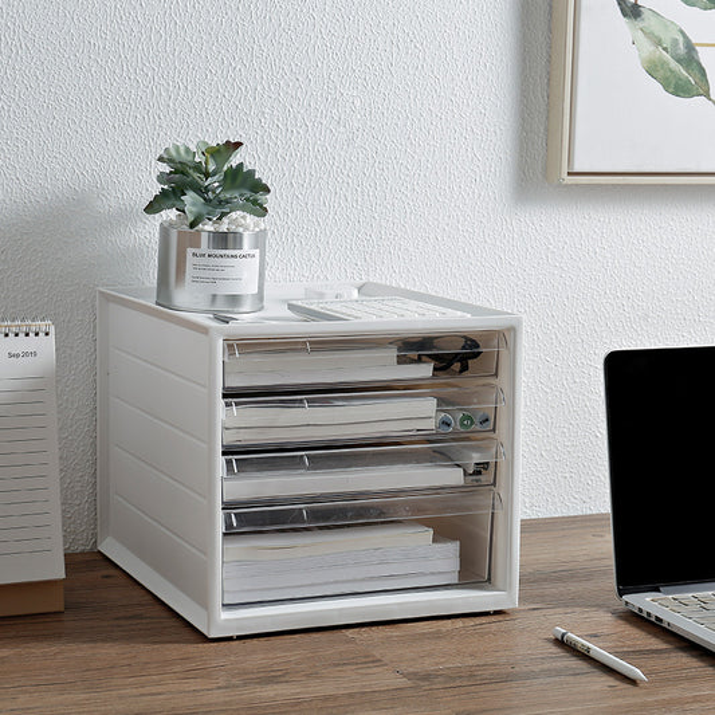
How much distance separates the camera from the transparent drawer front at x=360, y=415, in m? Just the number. 1.606
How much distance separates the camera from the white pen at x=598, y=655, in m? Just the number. 1.530
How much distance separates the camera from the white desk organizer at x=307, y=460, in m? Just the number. 1.605
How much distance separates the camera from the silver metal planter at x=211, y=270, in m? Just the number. 1.646
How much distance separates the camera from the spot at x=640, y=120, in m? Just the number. 1.947
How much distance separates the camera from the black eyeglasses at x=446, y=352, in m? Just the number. 1.636
